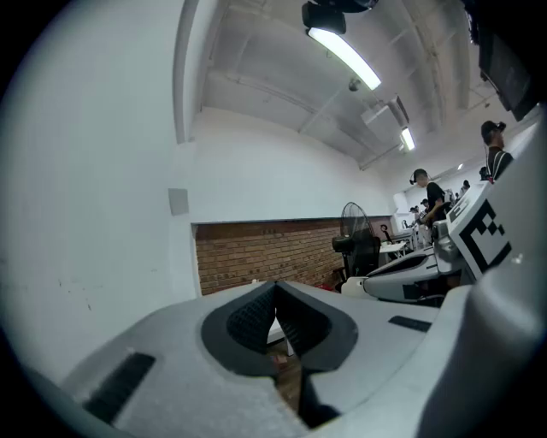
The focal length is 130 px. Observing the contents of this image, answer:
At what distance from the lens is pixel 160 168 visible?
25.55 inches

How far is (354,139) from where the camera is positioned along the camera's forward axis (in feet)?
8.103

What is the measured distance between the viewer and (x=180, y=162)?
2.968ft

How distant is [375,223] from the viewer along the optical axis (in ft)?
9.401

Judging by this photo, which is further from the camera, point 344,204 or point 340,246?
point 344,204

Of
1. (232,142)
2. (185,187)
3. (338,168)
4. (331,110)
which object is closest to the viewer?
(185,187)

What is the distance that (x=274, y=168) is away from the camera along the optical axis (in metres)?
1.607

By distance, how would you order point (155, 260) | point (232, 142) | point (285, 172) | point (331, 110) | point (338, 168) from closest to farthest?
point (155, 260) < point (232, 142) < point (285, 172) < point (331, 110) < point (338, 168)

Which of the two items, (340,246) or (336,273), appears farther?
(336,273)

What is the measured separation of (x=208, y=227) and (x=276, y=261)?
830mm

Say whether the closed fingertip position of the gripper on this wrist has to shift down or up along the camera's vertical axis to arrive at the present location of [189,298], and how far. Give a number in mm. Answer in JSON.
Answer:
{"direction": "down", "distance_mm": 565}

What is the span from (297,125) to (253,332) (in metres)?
2.717

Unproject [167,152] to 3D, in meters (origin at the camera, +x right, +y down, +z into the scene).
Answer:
(-0.797, -0.500, 0.748)

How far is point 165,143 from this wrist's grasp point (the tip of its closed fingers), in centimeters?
111.8

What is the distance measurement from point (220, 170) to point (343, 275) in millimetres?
2181

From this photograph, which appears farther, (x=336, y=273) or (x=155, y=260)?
(x=336, y=273)

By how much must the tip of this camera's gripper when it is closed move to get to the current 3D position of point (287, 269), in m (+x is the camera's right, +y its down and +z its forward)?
(0.157, 0.547, 1.371)

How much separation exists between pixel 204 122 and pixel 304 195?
1657mm

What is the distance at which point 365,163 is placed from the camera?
10.370 feet

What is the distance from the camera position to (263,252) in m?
1.408

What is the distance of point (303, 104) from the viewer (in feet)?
5.542

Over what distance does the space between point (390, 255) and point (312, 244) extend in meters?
2.337

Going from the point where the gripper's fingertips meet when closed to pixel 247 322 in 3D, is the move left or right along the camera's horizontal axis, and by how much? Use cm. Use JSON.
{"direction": "left", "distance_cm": 2.4}

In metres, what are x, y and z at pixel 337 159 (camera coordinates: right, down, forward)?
(1.399, -1.316, 2.543)

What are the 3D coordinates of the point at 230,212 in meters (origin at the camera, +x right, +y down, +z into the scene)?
(-0.419, -0.062, 1.207)

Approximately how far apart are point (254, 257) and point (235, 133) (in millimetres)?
1593

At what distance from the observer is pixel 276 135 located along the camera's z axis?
1837 mm
